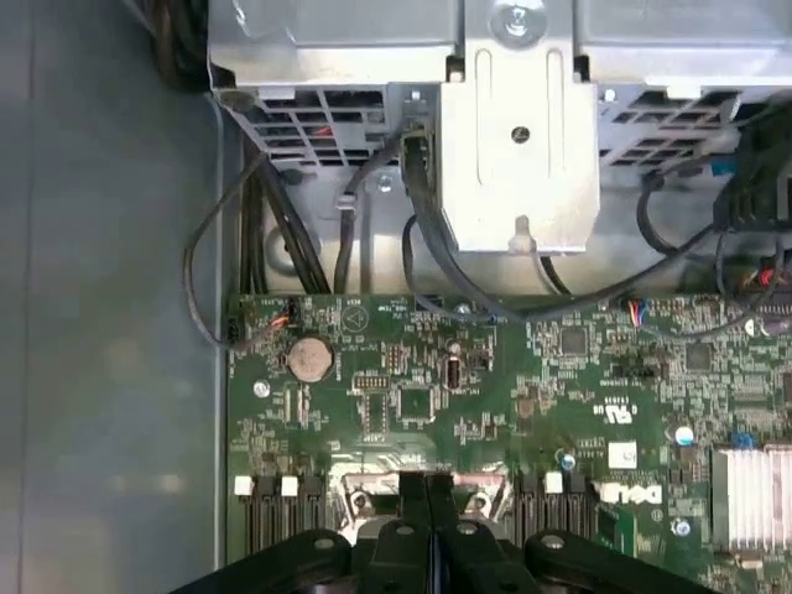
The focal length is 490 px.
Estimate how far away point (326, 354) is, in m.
0.225
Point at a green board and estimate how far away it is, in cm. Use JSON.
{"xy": [408, 389], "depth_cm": 23.0}
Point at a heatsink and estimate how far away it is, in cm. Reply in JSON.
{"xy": [751, 479], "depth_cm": 21.7}
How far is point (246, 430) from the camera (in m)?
0.231
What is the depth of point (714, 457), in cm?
22.3
